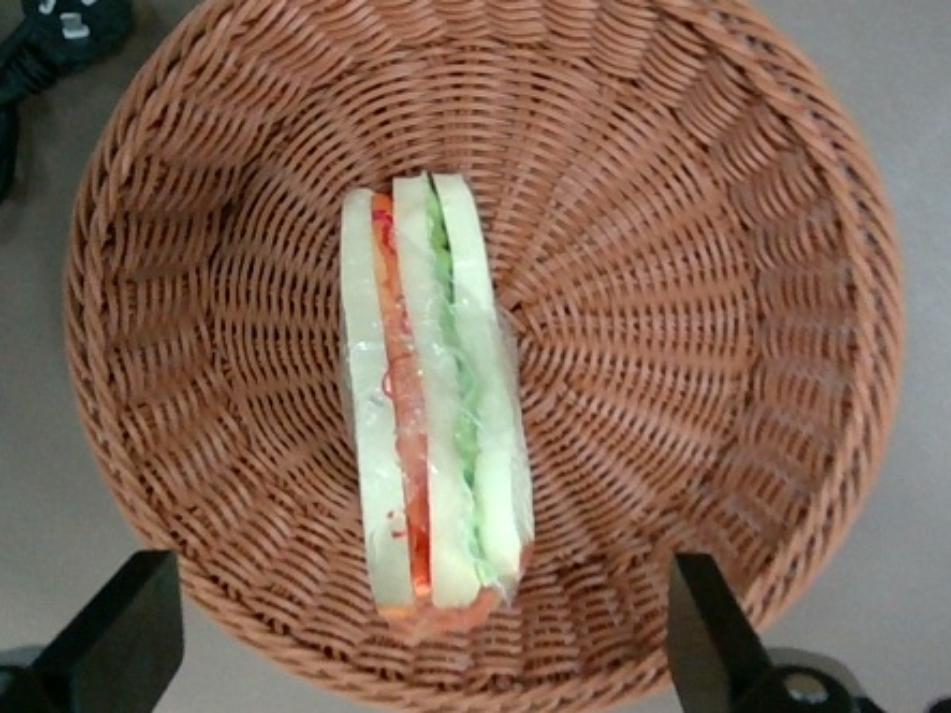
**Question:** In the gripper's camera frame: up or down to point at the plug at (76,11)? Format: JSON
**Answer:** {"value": "up"}

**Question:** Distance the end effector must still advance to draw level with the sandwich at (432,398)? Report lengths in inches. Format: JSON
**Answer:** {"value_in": 3.7}

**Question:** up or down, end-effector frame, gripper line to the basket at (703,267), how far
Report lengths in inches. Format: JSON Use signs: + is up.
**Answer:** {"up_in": 1.5}

